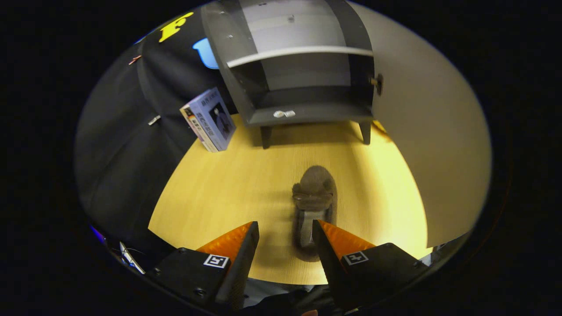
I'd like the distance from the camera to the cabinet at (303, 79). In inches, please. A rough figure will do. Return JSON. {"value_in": 19}
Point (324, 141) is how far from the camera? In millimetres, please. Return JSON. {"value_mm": 454}
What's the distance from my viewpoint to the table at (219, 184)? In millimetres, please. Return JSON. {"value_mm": 418}
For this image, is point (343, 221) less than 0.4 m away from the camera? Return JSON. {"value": true}
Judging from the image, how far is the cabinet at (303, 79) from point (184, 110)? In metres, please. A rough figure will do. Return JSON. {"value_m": 0.47}
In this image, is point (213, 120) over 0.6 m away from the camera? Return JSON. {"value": false}
